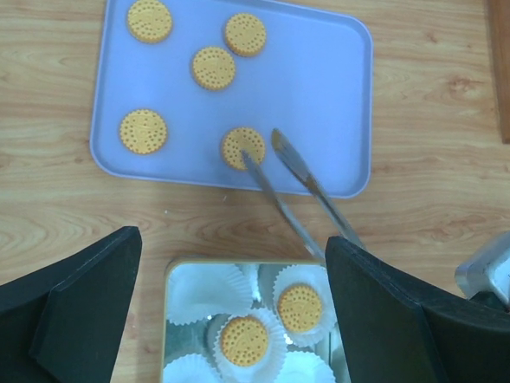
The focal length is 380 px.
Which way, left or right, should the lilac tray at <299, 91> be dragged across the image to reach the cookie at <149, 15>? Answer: left
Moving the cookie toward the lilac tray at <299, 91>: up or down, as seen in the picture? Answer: down
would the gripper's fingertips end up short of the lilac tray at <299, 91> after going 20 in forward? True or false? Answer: false
